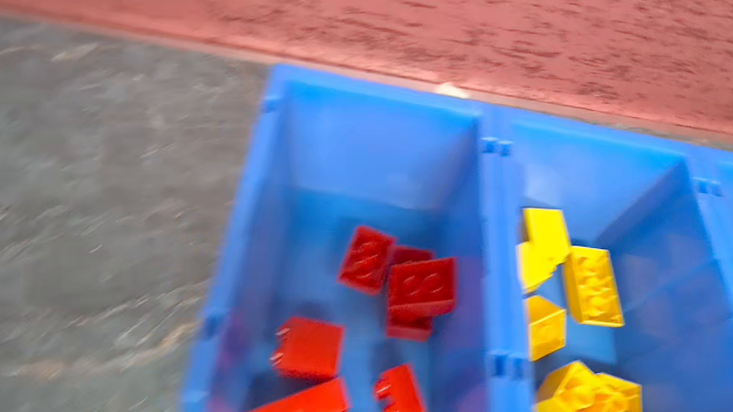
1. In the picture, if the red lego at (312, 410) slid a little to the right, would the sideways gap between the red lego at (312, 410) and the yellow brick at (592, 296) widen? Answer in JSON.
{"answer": "no"}
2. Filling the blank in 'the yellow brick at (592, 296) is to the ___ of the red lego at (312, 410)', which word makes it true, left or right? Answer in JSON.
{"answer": "right"}
